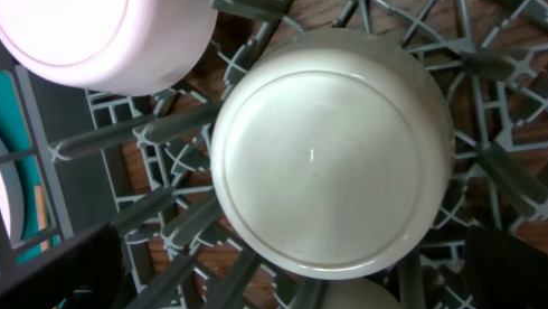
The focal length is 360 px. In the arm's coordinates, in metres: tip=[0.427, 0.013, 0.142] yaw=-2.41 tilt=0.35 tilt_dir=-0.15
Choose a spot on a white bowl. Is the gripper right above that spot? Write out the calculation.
White bowl: at (332, 139)
Spot straight below the gripper: (322, 177)
Gap right in the image ≈ 0.003 m
Gap up in the image ≈ 0.016 m
Image right, in the arm's axes = (cos(yaw), sin(yaw)) = (cos(-2.41), sin(-2.41)) = (-0.744, -0.668)
Image up, in the arm's axes = (-sin(yaw), cos(yaw)) = (0.668, -0.744)
Move = gap right × image right + gap up × image up = 0.003 × (-0.744, -0.668) + 0.016 × (0.668, -0.744) = (0.008, -0.014) m
New position = tip + move = (0.427, 0.013) + (0.008, -0.014) = (0.435, -0.001) m
Distance to move = √(0.008² + (-0.014)²) = 0.016 m
Lined up (within 0.02 m)? 0.016 < 0.02, so yes
